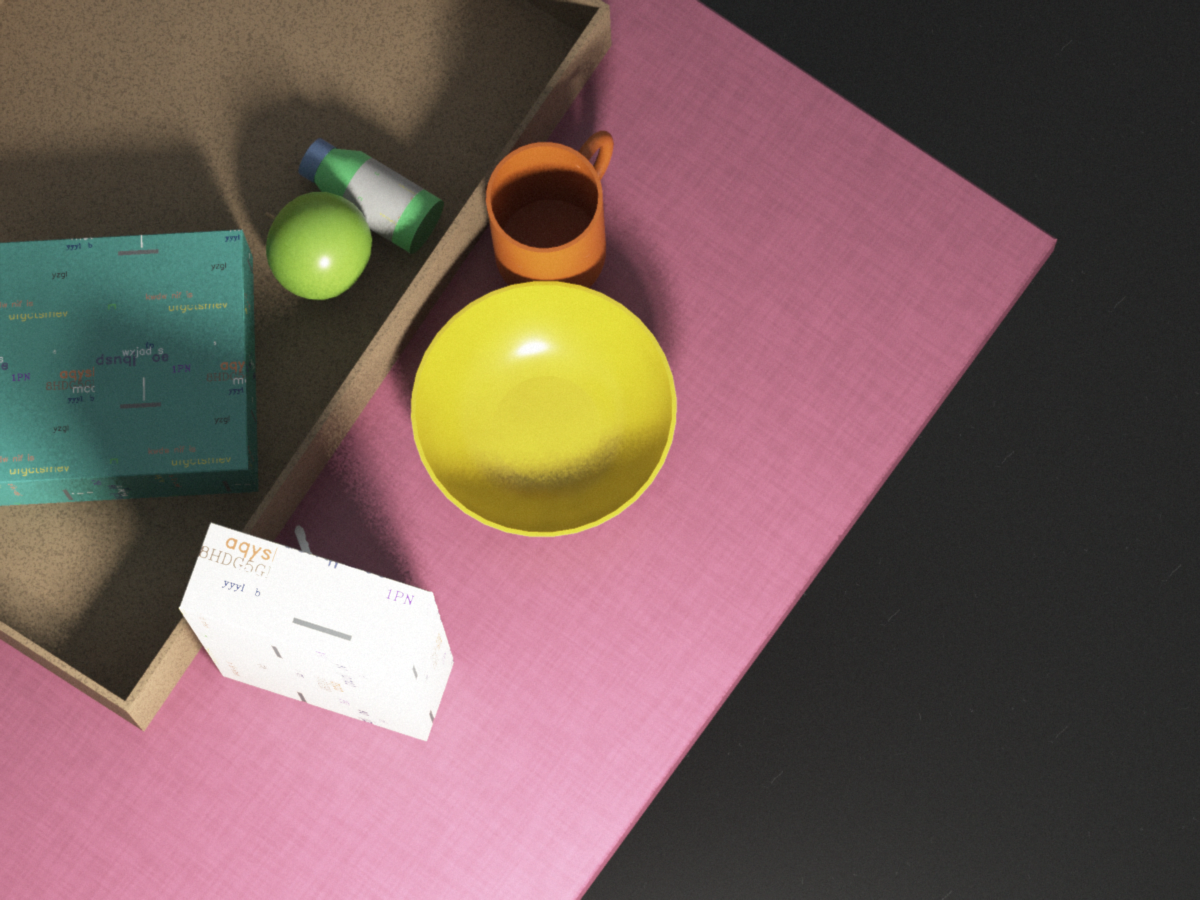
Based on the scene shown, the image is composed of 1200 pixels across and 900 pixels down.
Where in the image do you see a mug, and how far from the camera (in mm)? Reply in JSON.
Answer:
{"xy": [550, 212], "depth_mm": 2449}

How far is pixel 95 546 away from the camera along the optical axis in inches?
94.23

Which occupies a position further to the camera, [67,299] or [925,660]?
[925,660]

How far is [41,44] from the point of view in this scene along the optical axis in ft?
8.179

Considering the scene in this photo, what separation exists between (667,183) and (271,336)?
0.305 m

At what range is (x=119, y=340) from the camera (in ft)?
7.765

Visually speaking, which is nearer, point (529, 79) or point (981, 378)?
point (529, 79)

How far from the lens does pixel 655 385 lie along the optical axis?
7.808 ft

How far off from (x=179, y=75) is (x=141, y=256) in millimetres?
172

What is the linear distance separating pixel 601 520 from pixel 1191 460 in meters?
1.122

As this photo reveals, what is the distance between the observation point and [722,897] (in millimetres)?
3200

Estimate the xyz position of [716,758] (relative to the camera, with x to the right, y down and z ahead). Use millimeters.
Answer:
(110, 292, 3235)

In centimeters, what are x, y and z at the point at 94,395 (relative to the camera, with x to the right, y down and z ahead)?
(-34.9, -3.8, 235.7)

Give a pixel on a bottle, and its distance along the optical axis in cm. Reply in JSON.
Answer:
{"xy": [375, 193], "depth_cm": 241.1}

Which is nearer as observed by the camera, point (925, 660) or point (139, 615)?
point (139, 615)

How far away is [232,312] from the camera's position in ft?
7.777

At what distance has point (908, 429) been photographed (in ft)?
7.893

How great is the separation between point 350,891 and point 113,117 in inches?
23.27

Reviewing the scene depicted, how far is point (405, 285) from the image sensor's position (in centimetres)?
243.9
